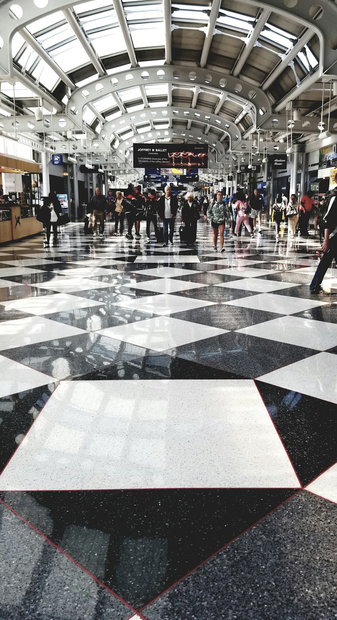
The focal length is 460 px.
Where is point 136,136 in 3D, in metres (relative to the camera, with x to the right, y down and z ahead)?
(-2.61, -14.08, 37.22)

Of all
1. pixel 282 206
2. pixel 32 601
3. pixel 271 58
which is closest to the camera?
pixel 32 601

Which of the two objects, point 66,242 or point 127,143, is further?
point 127,143

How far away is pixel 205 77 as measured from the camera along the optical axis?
18.7 metres

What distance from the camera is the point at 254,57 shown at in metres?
17.5

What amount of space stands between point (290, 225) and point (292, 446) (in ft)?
57.9

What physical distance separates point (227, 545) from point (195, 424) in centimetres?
87

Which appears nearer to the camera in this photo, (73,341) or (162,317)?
(73,341)

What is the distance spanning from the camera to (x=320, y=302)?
17.8ft

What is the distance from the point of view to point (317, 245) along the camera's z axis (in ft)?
46.6

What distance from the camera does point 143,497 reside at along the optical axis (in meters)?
1.77

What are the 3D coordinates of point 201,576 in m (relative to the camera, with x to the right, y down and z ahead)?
(0.10, 0.80, 1.38)

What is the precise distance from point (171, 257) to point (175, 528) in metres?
8.89

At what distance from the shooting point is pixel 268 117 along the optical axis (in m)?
19.3

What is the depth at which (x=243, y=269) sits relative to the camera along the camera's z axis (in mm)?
8391

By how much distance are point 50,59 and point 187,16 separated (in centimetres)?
493

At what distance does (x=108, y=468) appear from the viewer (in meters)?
1.96

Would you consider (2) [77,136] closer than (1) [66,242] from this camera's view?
No

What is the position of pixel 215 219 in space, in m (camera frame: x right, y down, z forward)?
(1.17, -2.24, 11.35)

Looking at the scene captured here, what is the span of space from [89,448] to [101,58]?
19.1 meters

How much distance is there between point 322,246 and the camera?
569 cm

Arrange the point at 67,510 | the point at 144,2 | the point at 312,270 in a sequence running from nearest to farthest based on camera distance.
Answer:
the point at 67,510 → the point at 312,270 → the point at 144,2

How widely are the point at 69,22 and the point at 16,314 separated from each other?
1310 cm
